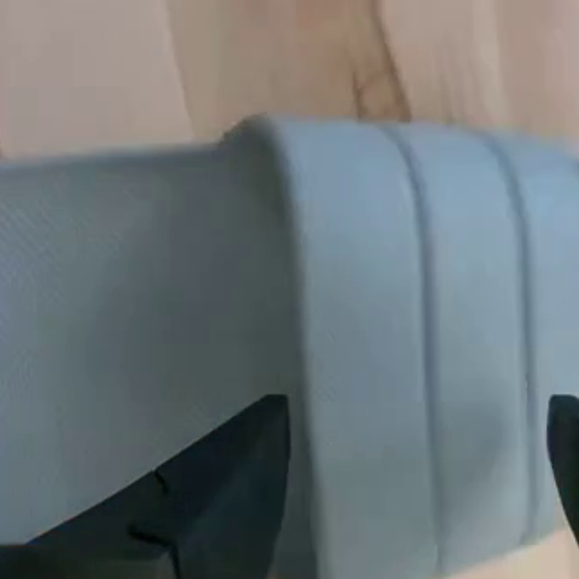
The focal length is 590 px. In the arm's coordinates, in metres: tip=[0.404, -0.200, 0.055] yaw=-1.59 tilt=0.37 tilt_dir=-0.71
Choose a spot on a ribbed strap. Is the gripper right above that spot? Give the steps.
Ribbed strap: at (418, 359)
Going straight down, the gripper lands at: (433, 417)
Offset right in the picture ~ -0.003 m
Offset up in the picture ~ 0.011 m
Picture right, in the arm's axes = (cos(yaw), sin(yaw)) = (cos(-1.59), sin(-1.59)) = (-0.019, -1.000)
Picture up, in the arm's axes = (-sin(yaw), cos(yaw)) = (1.000, -0.019)
Move = offset right * picture right + offset up * picture up = -0.003 * (-0.019, -1.000) + 0.011 * (1.000, -0.019) = (0.011, 0.003) m
Goal = tip + move = (0.404, -0.200) + (0.011, 0.003) = (0.415, -0.197) m
Length of the move = sqrt(0.011**2 + 0.003**2) = 0.011 m
Lined up (within 0.02 m)? 0.011 < 0.02, so yes
